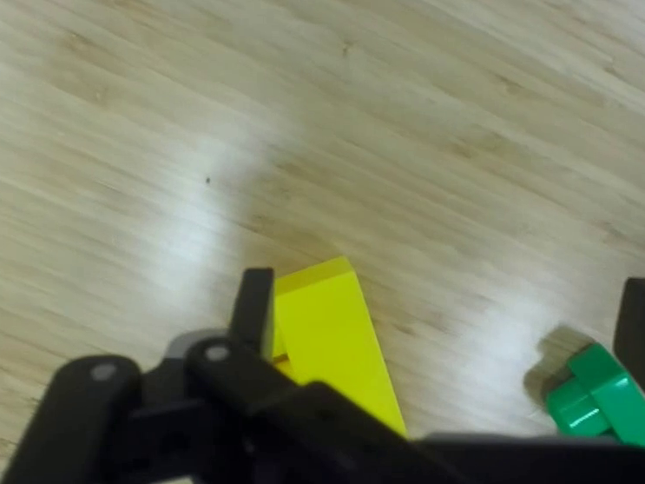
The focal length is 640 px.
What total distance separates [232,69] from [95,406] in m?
0.197

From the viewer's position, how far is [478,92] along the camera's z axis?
0.279m

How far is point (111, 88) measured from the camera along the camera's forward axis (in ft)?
0.880

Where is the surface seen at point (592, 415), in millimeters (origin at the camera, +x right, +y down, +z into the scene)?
(121, 78, 287)

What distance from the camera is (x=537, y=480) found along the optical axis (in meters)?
0.089

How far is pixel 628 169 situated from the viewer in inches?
11.51

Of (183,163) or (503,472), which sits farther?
(183,163)

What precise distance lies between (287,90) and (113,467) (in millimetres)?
203

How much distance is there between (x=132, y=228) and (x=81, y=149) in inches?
1.56

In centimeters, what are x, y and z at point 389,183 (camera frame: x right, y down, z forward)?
(3.0, -2.6, 28.6)

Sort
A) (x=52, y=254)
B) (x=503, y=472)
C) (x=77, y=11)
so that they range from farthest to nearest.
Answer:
(x=52, y=254) → (x=77, y=11) → (x=503, y=472)

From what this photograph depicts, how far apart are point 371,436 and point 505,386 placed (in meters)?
0.242

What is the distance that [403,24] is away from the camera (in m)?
0.271

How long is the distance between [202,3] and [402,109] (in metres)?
0.096

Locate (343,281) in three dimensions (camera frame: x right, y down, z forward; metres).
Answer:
(0.009, 0.016, 0.259)

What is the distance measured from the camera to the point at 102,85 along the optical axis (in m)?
0.268

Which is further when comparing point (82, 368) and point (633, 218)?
point (633, 218)

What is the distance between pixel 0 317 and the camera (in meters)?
0.286

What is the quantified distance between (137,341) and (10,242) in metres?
0.069

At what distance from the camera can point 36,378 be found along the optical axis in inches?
11.55

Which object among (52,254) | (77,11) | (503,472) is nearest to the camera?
(503,472)

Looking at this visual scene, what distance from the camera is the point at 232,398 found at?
10.3cm
